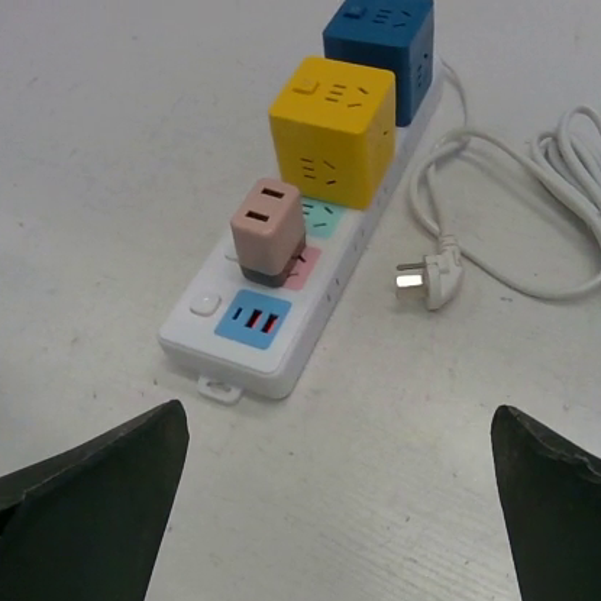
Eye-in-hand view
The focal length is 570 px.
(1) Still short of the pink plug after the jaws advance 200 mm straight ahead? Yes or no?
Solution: No
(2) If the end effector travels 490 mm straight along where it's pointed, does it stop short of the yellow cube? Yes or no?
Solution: No
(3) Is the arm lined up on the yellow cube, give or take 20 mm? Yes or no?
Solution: No
